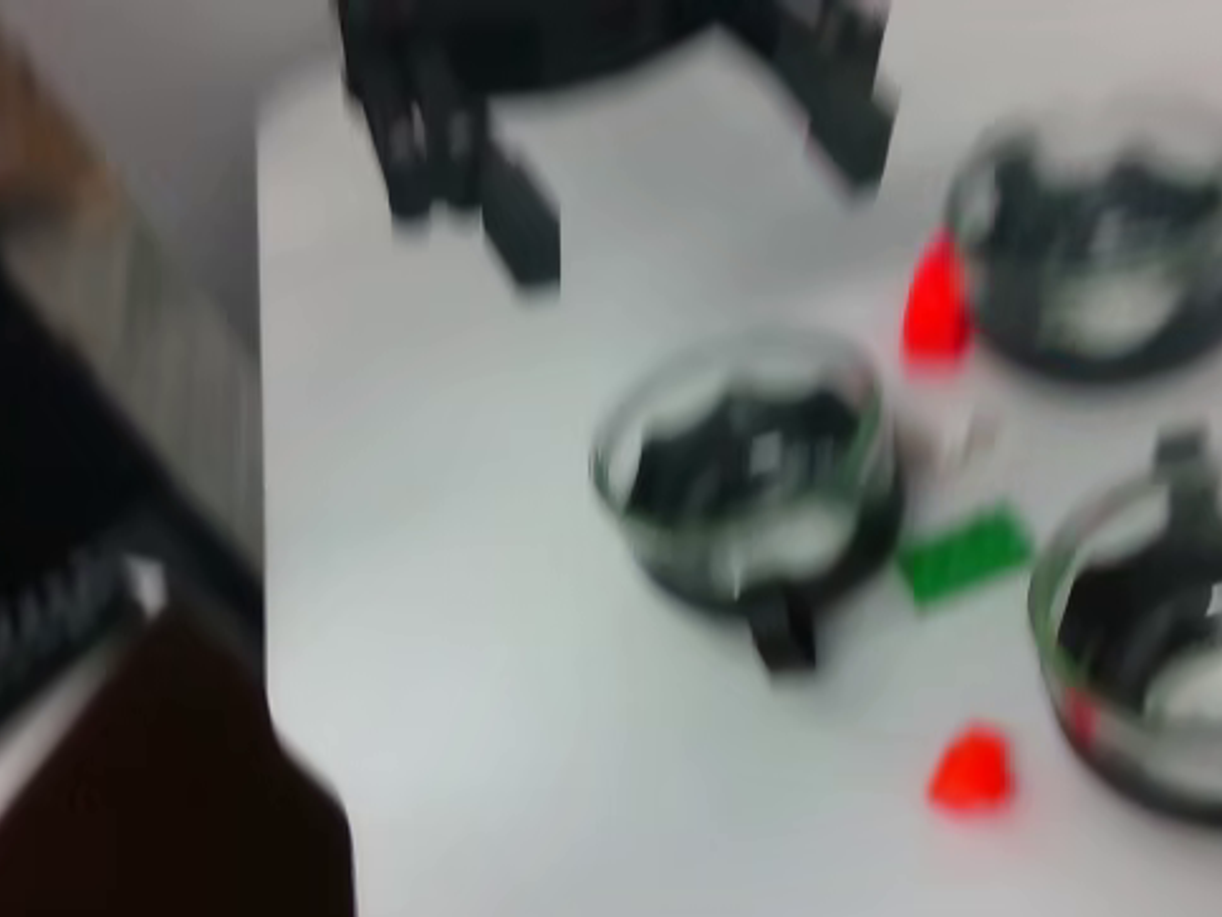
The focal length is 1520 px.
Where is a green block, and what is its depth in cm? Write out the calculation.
Pixel: (953, 562)
Opposite edges: (908, 580), (1024, 531)
Span in the image = sqrt((1024 - 908)**2 + (580 - 531)**2) = 126 px
Real span ~ 3.2 cm
Depth = focal length * real span / span in the image = 1520 * 3.2 / 126 = 38.6 cm
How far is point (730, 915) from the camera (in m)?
0.359
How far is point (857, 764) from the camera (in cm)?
37.3
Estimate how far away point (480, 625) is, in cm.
45.2
